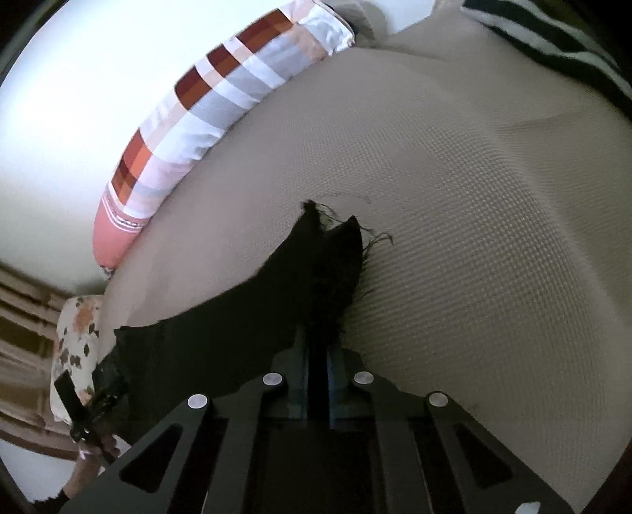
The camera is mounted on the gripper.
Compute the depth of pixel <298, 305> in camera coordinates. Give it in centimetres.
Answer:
14.9 cm
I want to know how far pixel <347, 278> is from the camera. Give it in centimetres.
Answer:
14.2 cm
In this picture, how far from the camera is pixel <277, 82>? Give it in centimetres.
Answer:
29.6 cm
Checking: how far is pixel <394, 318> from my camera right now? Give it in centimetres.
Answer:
12.6 cm
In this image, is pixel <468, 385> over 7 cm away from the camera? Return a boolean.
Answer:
true
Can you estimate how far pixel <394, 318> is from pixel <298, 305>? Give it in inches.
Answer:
2.3 in
